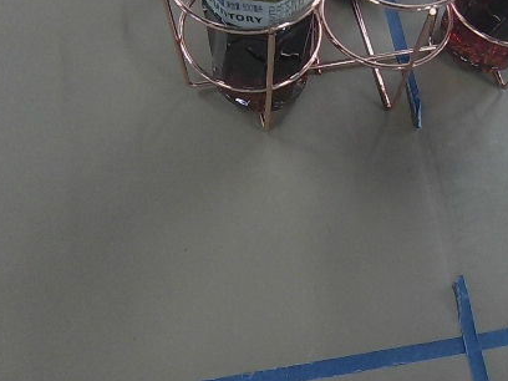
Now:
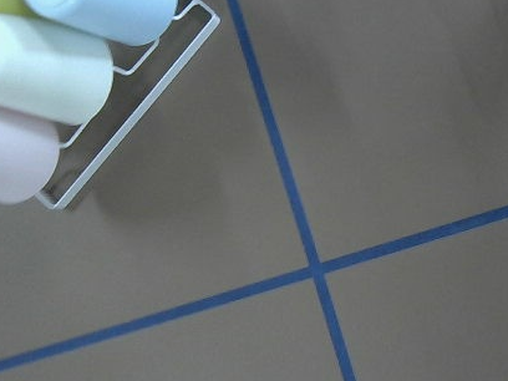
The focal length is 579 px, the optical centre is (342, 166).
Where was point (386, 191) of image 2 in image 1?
out of view
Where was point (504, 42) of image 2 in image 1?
[136, 176]
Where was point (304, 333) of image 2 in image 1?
out of view
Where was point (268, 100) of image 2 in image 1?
out of view
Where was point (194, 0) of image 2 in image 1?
out of view
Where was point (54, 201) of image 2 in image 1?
out of view
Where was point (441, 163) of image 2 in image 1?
out of view
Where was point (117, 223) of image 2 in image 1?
out of view
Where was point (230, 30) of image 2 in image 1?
out of view
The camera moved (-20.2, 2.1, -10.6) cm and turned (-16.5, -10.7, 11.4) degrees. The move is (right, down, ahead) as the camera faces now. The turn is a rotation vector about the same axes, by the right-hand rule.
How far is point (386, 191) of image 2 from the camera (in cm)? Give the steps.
Match in image 1: out of view, so can't triangulate
Depth by eye ≈ 48.1 cm
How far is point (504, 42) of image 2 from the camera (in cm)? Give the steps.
Match in image 1: (136, 176)
Lens distortion: small
Without the rotation = (136, 176) rotated by (16.5, 10.7, -11.4) degrees = (237, 40)
Disparity in x = 237 - 504 = -267 px
Pixels from centre = 237 - 342 = -105 px
Depth = (focal length × move right - pixels from centre × move ahead) / disparity = (579 × (-20.2) - (-105) × (-10.6)) / (-267) = (-11695.8 - 1113) / (-267) = -12808.8 / (-267) = 48.0 cm
